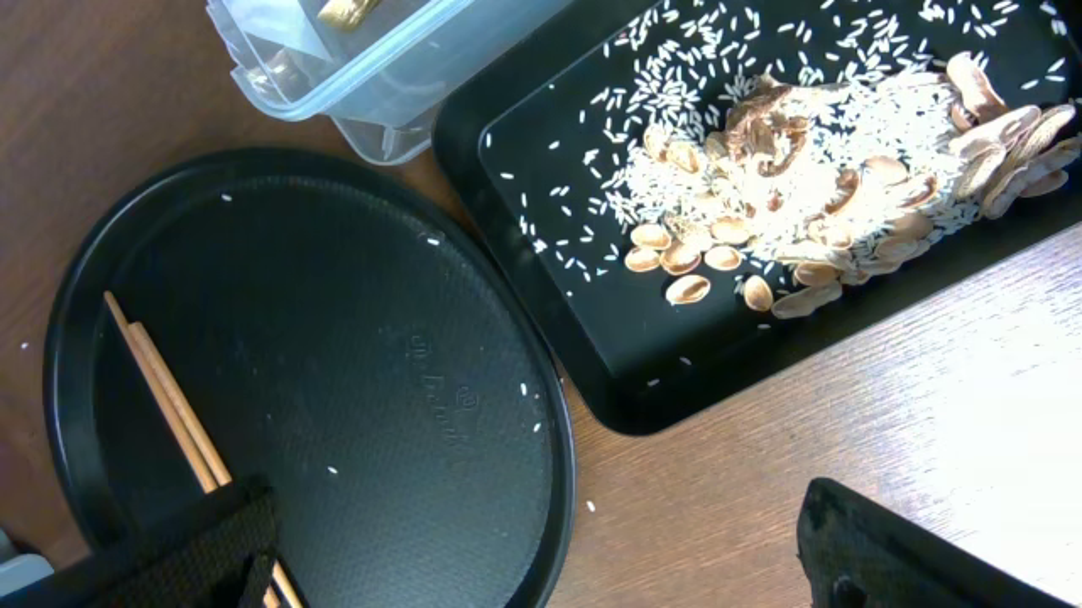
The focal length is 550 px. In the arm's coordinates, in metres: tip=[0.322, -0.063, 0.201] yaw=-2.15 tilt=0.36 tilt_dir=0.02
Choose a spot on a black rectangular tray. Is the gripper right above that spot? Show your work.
Black rectangular tray: at (655, 357)
Spot straight below the gripper: (618, 317)
Gap right in the image ≈ 0.020 m
Gap up in the image ≈ -0.020 m
Image right, in the arm's axes = (cos(yaw), sin(yaw)) = (cos(-2.15), sin(-2.15)) = (-0.547, -0.837)
Image up, in the arm's axes = (-sin(yaw), cos(yaw)) = (0.837, -0.547)
Move = gap right × image right + gap up × image up = 0.020 × (-0.547, -0.837) + (-0.020) × (0.837, -0.547) = (-0.028, -0.006) m
New position = tip + move = (0.322, -0.063) + (-0.028, -0.006) = (0.294, -0.069) m
Distance to move = √((-0.028)² + (-0.006)²) = 0.029 m
Lined up (within 0.02 m)? 0.029 ≥ 0.02, so no
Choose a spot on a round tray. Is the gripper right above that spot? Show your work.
Round tray: at (325, 306)
Spot straight below the gripper: (618, 317)
Gap right in the image ≈ -0.175 m
Gap up in the image ≈ 0.000 m
Image right, in the arm's axes = (cos(yaw), sin(yaw)) = (cos(-2.15), sin(-2.15)) = (-0.547, -0.837)
Image up, in the arm's axes = (-sin(yaw), cos(yaw)) = (0.837, -0.547)
Move = gap right × image right + gap up × image up = -0.175 × (-0.547, -0.837) + 0.000 × (0.837, -0.547) = (0.096, 0.146) m
New position = tip + move = (0.322, -0.063) + (0.096, 0.146) = (0.418, 0.083) m
Distance to move = √(0.096² + 0.146²) = 0.175 m
Lined up (within 0.02 m)? 0.175 ≥ 0.02, so no
